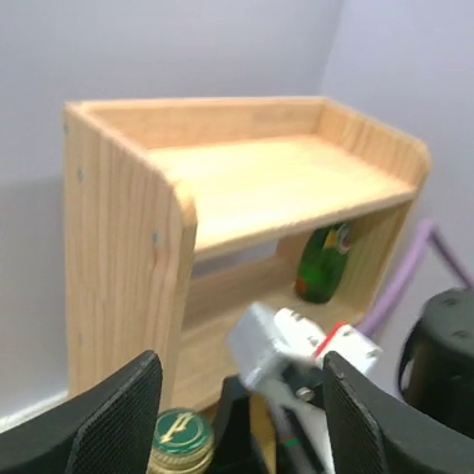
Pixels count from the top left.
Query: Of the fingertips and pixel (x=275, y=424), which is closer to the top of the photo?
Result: the fingertips
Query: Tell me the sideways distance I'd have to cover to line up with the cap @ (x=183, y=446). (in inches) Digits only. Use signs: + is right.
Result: -1.0
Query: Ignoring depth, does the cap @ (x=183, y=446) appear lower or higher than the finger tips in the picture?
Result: lower
